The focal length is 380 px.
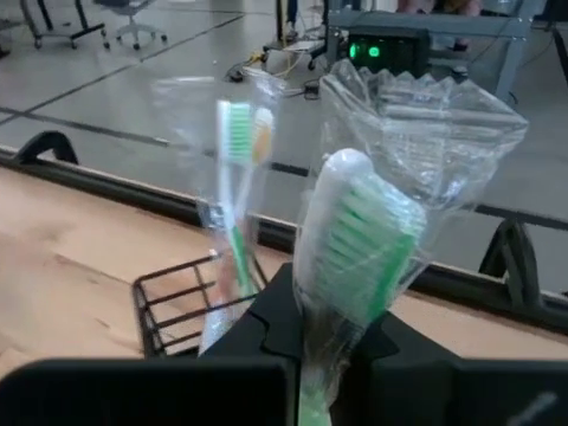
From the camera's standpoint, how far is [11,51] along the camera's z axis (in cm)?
416.9

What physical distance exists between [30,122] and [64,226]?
2888 millimetres

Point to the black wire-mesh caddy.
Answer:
(188, 310)

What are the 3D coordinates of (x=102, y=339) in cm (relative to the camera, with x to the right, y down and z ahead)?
(-14.9, 10.3, 31.0)

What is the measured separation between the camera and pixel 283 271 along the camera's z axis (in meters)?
0.101

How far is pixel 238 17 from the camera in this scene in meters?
4.953

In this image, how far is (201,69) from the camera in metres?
3.476

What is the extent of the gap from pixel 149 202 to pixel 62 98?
3222 mm

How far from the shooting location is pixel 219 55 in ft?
12.457

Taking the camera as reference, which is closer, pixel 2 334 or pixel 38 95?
pixel 2 334

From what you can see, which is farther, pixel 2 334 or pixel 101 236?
pixel 101 236

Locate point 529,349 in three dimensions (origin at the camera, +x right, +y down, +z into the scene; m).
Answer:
(0.182, 0.102, 0.290)

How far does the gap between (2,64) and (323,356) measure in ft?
16.390

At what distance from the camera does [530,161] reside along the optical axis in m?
2.144

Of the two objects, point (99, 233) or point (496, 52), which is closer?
point (99, 233)

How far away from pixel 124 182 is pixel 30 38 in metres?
5.429

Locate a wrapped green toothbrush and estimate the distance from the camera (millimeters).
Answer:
[348,255], 74 millimeters

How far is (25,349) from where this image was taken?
0.992 ft

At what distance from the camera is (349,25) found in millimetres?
2698
